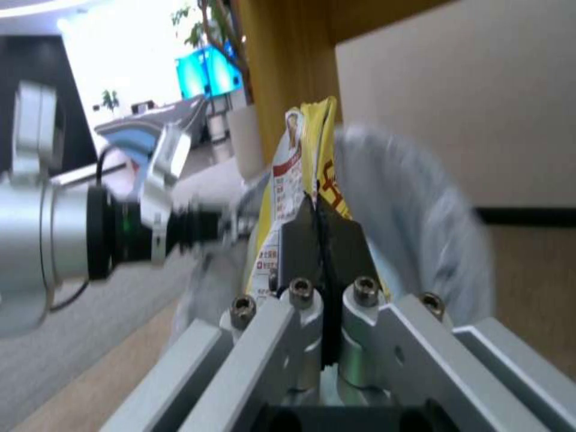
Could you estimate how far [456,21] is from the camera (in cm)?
88.3

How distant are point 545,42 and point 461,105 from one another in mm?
222

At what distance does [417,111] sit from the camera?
1.014 metres

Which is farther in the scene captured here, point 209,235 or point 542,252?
point 542,252

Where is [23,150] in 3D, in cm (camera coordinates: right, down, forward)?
(-20.3, -3.6, 22.2)

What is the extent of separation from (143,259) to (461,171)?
1.029m

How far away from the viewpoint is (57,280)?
230 millimetres

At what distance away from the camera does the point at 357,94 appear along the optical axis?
1.117 m

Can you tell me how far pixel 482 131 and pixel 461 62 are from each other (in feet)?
0.582

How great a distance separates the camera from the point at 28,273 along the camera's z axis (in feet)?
0.703

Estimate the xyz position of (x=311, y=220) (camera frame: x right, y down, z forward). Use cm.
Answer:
(1.0, 0.2, 12.6)

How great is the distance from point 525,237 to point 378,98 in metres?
0.570

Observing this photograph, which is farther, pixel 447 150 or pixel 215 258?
pixel 447 150

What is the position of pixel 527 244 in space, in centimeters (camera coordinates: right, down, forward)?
(68.8, 6.8, 83.8)

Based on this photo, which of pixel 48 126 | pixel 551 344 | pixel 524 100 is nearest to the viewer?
pixel 48 126

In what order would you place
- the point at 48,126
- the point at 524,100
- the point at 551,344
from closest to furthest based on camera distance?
the point at 48,126 < the point at 551,344 < the point at 524,100

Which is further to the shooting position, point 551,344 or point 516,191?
point 516,191

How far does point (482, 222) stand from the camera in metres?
0.969

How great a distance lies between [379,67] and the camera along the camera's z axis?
41.16 inches

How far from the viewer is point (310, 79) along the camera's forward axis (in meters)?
0.778

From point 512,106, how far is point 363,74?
1.545ft

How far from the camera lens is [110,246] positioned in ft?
0.800
